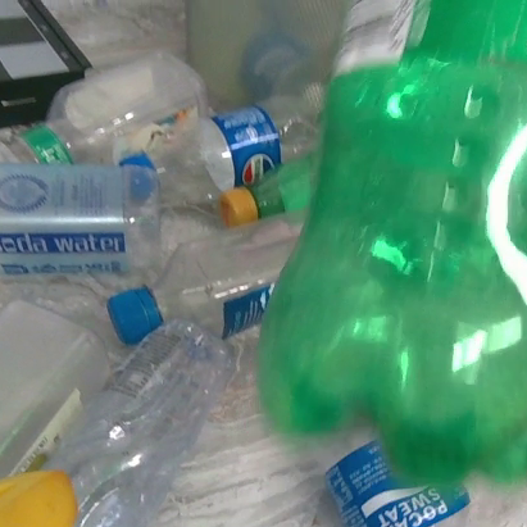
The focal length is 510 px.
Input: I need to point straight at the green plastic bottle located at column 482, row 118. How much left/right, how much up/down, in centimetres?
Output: right by 2.5, up by 6.4
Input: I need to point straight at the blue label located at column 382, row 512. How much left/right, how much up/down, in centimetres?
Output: right by 2.8, down by 11.3
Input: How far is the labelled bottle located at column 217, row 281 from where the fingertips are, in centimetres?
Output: 20.7
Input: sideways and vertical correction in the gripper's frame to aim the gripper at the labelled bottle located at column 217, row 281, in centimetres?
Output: left by 6.0, down by 3.8
